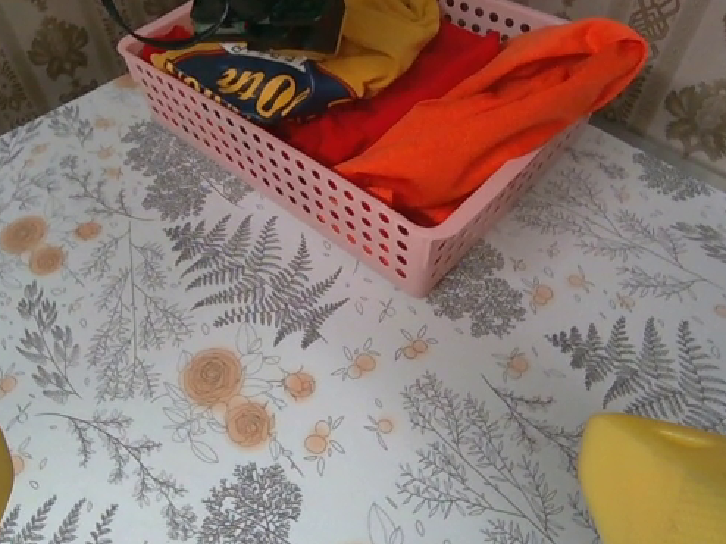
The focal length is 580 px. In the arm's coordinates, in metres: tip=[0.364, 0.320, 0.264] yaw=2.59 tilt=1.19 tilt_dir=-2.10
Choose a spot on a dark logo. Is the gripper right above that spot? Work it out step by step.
Dark logo: at (247, 86)
Going straight down, the gripper lands: below the image
Gap right in the image ~ -0.038 m
Gap up in the image ~ 0.321 m
Image right, in the arm's axes = (cos(yaw), sin(yaw)) = (cos(2.59), sin(2.59)) = (-0.852, 0.524)
Image up, in the arm's axes = (-sin(yaw), cos(yaw)) = (-0.524, -0.852)
Move = gap right * image right + gap up * image up = -0.038 * (-0.852, 0.524) + 0.321 * (-0.524, -0.852) = (-0.136, -0.293) m
Goal = tip + move = (0.364, 0.320) + (-0.136, -0.293) = (0.228, 0.027) m
Distance to move = sqrt((-0.136)**2 + (-0.293)**2) = 0.323 m
Lined up (within 0.02 m)? 0.323 >= 0.02, so no
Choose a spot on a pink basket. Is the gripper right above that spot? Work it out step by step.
Pink basket: at (297, 190)
Going straight down, the gripper lands: below the image
Gap right in the image ~ -0.007 m
Gap up in the image ~ 0.266 m
Image right, in the arm's axes = (cos(yaw), sin(yaw)) = (cos(2.59), sin(2.59)) = (-0.852, 0.524)
Image up, in the arm's axes = (-sin(yaw), cos(yaw)) = (-0.524, -0.852)
Move = gap right * image right + gap up * image up = -0.007 * (-0.852, 0.524) + 0.266 * (-0.524, -0.852) = (-0.133, -0.230) m
Goal = tip + move = (0.364, 0.320) + (-0.133, -0.230) = (0.231, 0.090) m
Distance to move = sqrt((-0.133)**2 + (-0.230)**2) = 0.266 m
Lined up (within 0.02 m)? 0.266 >= 0.02, so no
